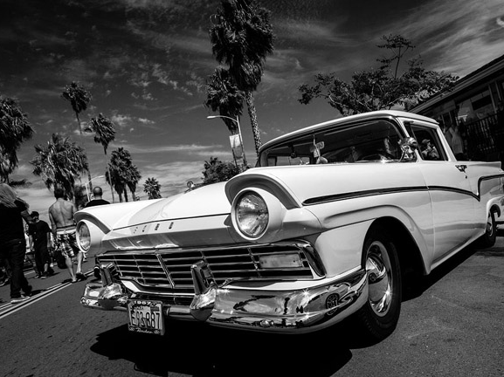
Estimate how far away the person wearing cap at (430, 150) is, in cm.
305.3
